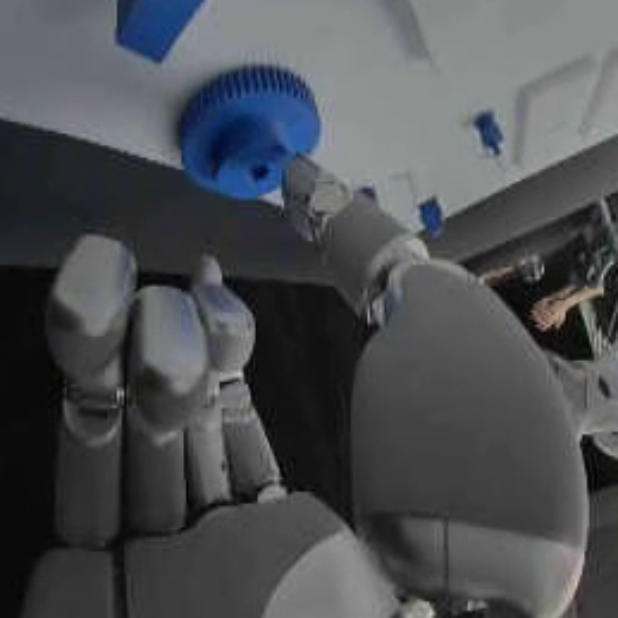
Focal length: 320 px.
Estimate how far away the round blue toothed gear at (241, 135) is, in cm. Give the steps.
Actual size ≈ 5.3 cm
Edge pixels: (197, 183), (297, 76)
Size in pixels = √((297 - 197)² + (183 - 76)²) = 146 px
Distance = focal length · actual size / size in pixels = 320 · 5.3 / 146 = 11.6 cm
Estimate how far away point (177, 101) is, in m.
0.108
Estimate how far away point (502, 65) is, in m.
0.121
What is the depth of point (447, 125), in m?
0.165
